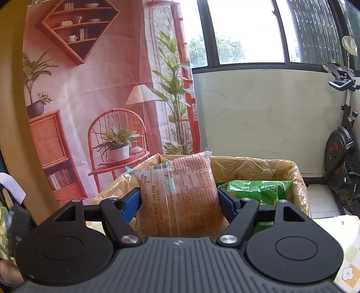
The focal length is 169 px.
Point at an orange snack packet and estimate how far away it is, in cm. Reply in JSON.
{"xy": [180, 191], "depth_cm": 12.4}
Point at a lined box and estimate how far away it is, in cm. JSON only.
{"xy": [292, 180], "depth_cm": 22.4}
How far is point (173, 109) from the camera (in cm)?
126.9
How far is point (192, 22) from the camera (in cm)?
143.2
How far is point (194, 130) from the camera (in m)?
1.43
